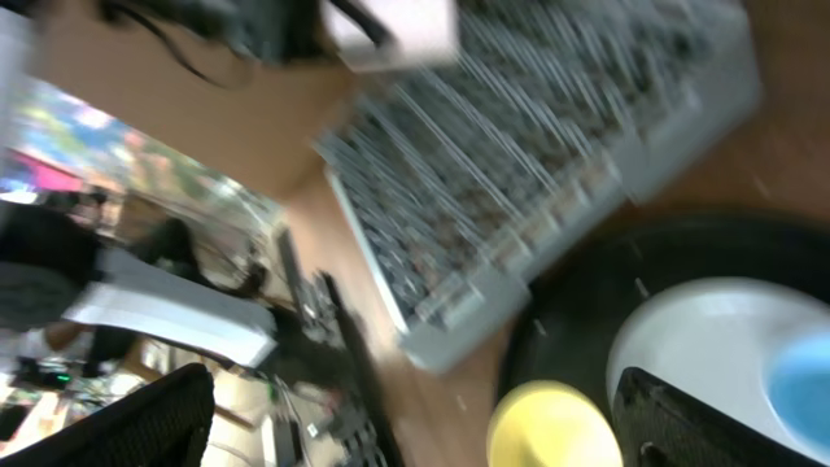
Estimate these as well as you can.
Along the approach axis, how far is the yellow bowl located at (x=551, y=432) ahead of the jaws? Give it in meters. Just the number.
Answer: 0.225
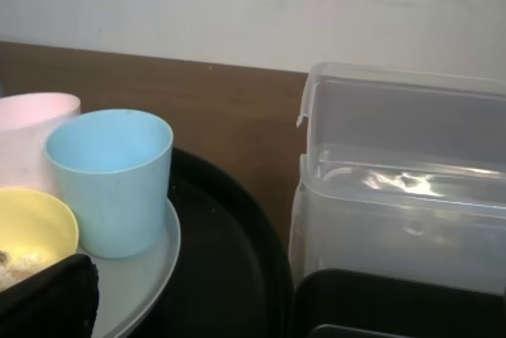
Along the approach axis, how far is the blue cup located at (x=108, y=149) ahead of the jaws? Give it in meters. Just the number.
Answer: 0.193
